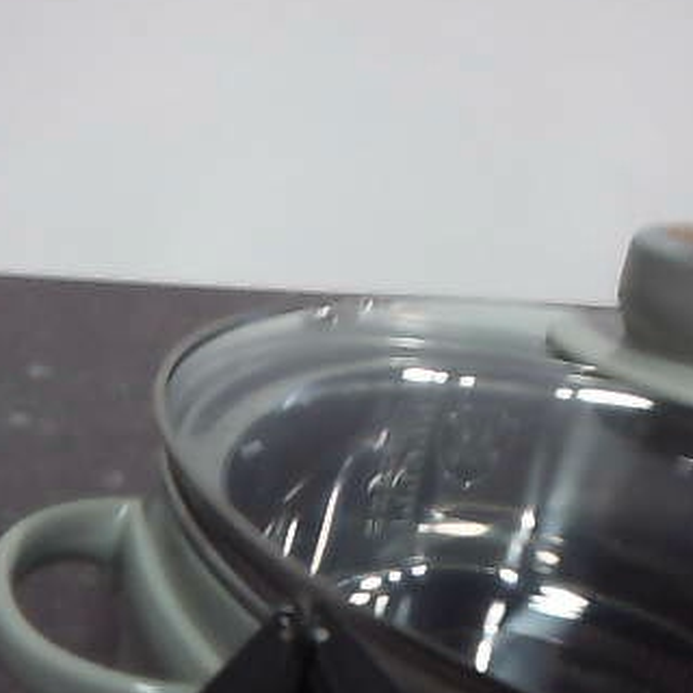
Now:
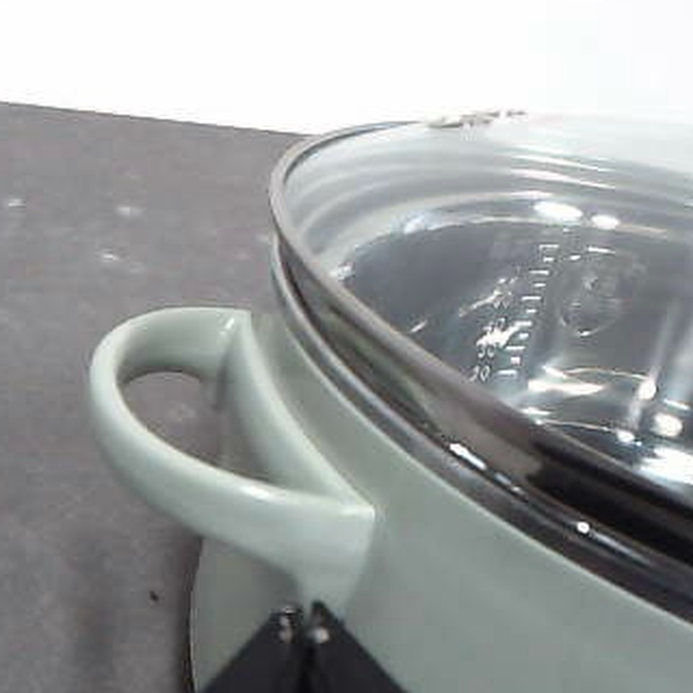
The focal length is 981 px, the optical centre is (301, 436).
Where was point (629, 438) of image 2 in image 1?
[512, 577]
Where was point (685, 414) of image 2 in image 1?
[562, 549]
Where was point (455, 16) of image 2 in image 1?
[344, 176]
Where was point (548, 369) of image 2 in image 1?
[436, 513]
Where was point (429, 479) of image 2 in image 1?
hidden
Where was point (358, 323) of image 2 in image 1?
[232, 528]
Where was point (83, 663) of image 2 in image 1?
out of view
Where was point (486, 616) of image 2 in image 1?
out of view
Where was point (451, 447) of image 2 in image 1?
hidden
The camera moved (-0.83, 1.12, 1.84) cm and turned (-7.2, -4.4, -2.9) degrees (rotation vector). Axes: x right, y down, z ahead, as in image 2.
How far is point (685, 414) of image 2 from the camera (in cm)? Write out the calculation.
Match in image 1: (562, 549)
Lens distortion: small
With the camera's turn undone = (562, 549) rotated by (7.2, 4.4, 2.9) degrees = (639, 442)
Shift in x = 639 − 685 = -46 px
Pixels from centre = 639 − 301 = 338 px
Depth = (focal length × move right − pixels from centre × move ahead) ÷ shift = (981 × (-0.83) − 338 × 1.84) ÷ (-46) = (-814.23 − 621.92) ÷ (-46) = -1436.15 ÷ (-46) = 31.2 cm
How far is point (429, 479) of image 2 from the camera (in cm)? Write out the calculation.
Match in image 1: hidden, so can't triangulate
Depth by eye ≈ 15.4 cm
